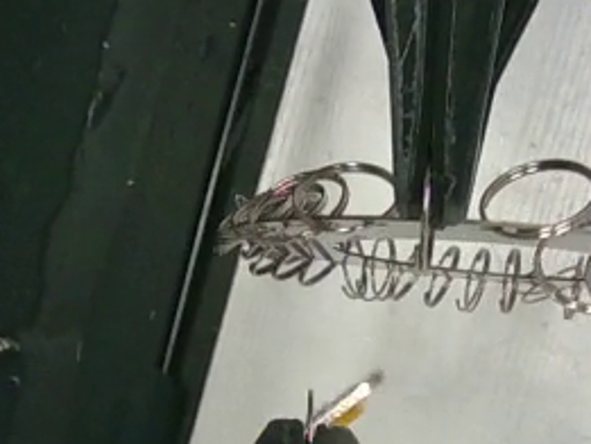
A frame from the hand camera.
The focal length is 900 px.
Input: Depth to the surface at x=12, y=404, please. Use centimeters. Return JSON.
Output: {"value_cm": 43.1}
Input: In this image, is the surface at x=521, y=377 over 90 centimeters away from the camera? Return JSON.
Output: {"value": false}
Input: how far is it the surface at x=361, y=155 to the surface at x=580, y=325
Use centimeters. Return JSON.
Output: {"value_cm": 12.8}
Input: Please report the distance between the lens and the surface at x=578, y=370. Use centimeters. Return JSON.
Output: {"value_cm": 40.0}
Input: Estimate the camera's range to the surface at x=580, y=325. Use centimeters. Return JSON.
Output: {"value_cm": 40.2}
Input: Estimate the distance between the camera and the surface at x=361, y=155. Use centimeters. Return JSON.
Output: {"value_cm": 42.3}
